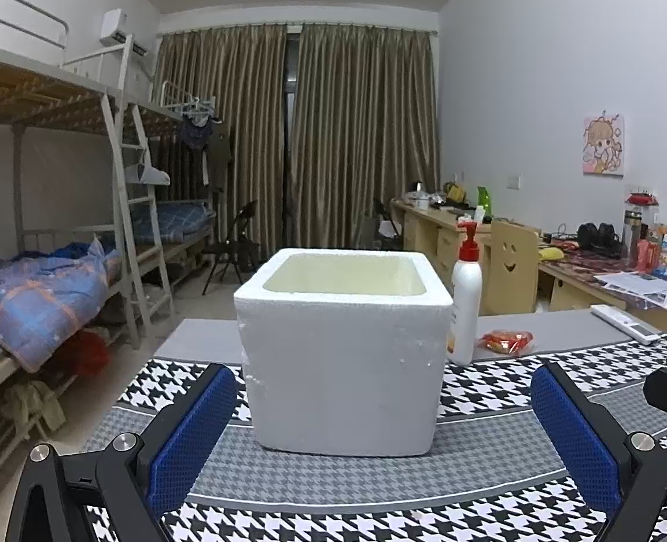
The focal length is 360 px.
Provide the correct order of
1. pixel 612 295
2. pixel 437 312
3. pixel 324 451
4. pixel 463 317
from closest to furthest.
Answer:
pixel 437 312, pixel 324 451, pixel 463 317, pixel 612 295

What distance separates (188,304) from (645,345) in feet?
9.306

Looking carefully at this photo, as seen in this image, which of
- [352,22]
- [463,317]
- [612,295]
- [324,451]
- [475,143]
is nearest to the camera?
[324,451]

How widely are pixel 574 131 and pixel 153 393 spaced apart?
205.7 centimetres

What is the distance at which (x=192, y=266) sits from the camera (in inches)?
129.12

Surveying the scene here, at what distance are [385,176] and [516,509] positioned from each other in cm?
382.7

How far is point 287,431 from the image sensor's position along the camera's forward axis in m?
0.303

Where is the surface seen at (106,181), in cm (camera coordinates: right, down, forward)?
(-222.9, -82.5, 285.7)

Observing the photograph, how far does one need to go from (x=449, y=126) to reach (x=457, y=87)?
1.464 feet

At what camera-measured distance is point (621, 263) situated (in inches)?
40.68

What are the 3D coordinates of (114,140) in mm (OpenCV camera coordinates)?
(-1132, -636, 1471)

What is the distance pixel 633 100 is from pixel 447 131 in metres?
2.547

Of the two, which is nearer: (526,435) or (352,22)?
(526,435)

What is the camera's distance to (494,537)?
7.73 inches

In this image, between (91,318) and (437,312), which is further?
(91,318)

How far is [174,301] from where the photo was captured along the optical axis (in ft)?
9.006

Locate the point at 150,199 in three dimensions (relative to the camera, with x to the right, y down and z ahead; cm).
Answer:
(-109.8, -40.6, 189.1)

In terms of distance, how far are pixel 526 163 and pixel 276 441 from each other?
2.296 metres

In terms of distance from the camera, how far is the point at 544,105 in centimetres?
171.8

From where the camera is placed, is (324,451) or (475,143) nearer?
(324,451)

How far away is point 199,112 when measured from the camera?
8.912 ft

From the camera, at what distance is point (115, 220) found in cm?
173.0

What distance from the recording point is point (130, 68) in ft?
9.404
